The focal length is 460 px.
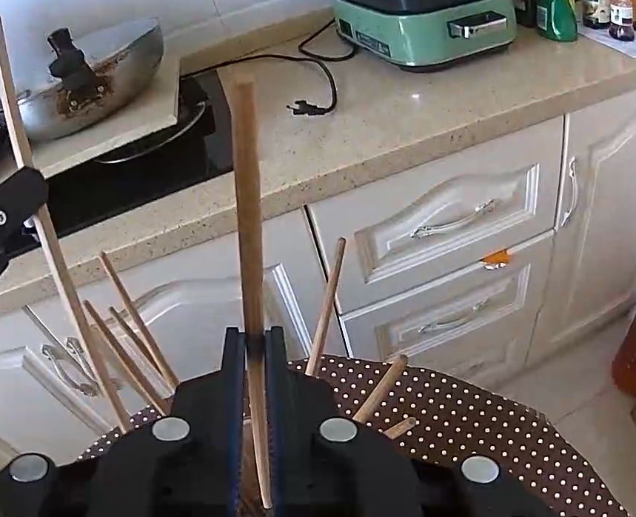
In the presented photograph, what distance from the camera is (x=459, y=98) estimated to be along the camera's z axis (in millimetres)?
563

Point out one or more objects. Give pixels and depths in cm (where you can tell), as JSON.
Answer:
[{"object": "thicker chopstick", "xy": [248, 205]}, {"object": "dotted tablecloth", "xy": [473, 436], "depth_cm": 34.3}]

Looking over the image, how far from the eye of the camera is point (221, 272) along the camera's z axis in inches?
22.37

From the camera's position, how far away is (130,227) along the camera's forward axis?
1.700ft

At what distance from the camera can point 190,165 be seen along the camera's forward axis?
58.1cm

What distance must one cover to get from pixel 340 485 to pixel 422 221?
0.560 m

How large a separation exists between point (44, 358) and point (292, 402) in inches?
25.84

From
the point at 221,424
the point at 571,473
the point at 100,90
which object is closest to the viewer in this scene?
the point at 221,424

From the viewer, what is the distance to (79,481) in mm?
67

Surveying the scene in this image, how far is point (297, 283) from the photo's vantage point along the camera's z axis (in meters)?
0.616

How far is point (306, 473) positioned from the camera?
0.073 meters

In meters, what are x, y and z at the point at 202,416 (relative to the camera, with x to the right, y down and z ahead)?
(-0.022, 0.032, 0.085)

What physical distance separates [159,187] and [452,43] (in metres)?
0.459

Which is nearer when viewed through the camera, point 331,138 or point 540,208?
point 331,138

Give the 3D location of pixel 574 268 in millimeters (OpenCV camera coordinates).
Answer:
(510, 27, 801)

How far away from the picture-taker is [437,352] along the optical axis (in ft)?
2.710

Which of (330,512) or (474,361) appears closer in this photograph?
(330,512)

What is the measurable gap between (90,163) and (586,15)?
0.932m
